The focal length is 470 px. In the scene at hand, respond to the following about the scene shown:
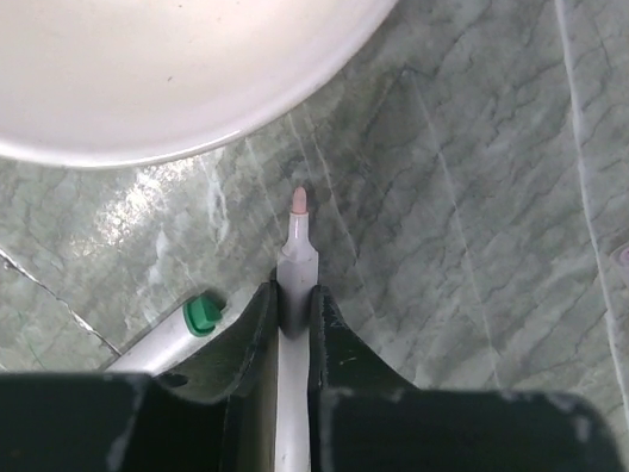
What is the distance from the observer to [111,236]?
148 millimetres

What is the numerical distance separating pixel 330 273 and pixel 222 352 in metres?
0.066

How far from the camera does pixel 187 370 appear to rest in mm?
80

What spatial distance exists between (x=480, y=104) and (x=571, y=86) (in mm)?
26

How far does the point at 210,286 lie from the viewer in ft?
0.501

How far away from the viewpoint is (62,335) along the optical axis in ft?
0.523

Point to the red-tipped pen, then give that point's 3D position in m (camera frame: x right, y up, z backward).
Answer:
(296,264), at (-0.006, -0.008, -0.141)

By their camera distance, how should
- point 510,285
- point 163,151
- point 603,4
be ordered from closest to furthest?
point 163,151 → point 603,4 → point 510,285

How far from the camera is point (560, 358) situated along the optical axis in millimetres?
160

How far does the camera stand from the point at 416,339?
0.158 metres

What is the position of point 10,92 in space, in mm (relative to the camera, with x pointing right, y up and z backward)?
(-53, 25, -81)

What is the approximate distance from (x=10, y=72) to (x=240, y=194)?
0.229 ft

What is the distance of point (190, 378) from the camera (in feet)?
0.245

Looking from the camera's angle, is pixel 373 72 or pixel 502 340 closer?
pixel 373 72

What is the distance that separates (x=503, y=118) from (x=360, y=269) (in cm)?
6.2

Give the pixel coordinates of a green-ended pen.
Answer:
(193, 317)

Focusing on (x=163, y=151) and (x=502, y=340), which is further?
(x=502, y=340)

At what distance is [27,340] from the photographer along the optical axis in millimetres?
160

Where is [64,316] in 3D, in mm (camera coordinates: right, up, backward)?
(-84, -27, -157)
